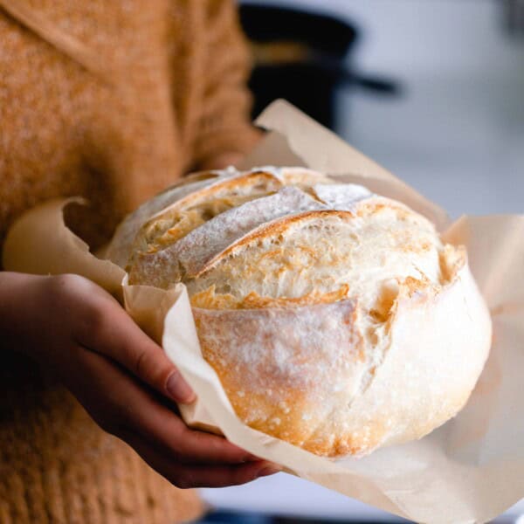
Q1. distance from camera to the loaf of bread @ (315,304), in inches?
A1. 22.2 inches

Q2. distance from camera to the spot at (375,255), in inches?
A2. 23.7 inches

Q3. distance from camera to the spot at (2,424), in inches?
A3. 27.9 inches

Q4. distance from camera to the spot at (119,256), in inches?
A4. 25.4 inches

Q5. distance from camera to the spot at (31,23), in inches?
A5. 27.1 inches

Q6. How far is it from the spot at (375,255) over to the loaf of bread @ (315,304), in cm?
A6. 5.8 centimeters

